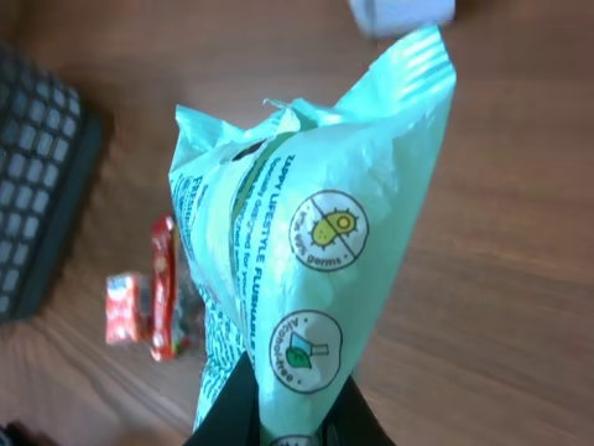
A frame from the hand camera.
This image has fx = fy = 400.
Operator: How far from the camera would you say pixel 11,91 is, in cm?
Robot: Around 46.5 cm.
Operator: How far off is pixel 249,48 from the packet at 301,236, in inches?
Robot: About 18.3 in.
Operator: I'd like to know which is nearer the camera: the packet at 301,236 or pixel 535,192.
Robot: the packet at 301,236
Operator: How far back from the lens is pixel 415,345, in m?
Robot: Approximately 0.323 m.
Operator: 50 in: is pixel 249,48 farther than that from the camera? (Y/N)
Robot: N
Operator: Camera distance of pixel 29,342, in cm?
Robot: Looks like 55.1 cm.
